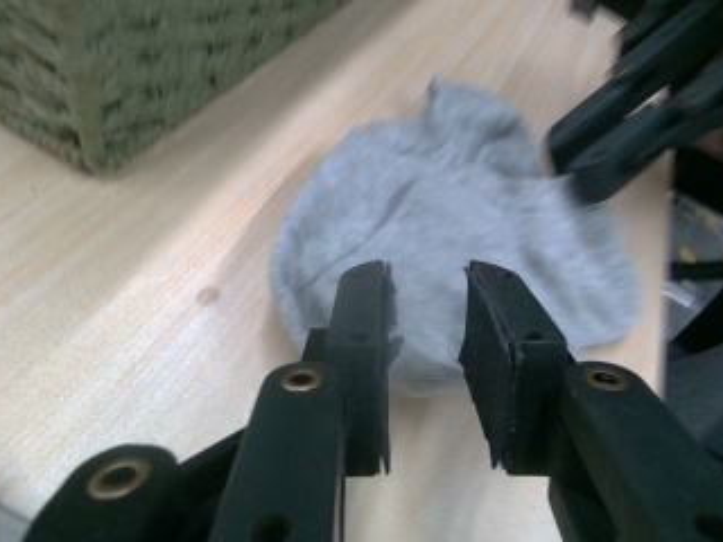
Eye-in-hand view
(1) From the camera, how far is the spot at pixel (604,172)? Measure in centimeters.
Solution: 17.7 centimeters
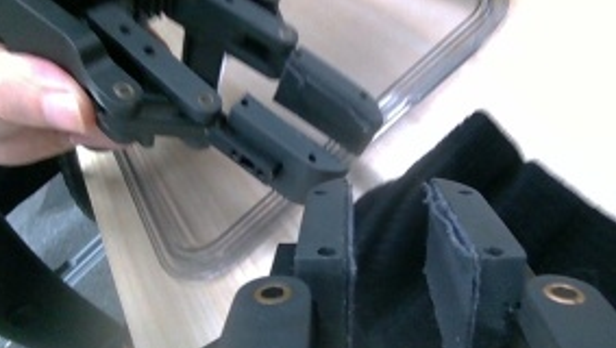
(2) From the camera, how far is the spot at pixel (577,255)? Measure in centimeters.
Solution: 12.6 centimeters
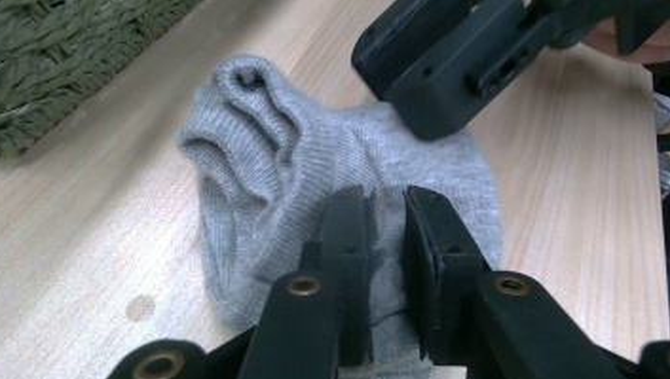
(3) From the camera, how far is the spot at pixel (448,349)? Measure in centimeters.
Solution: 7.2 centimeters
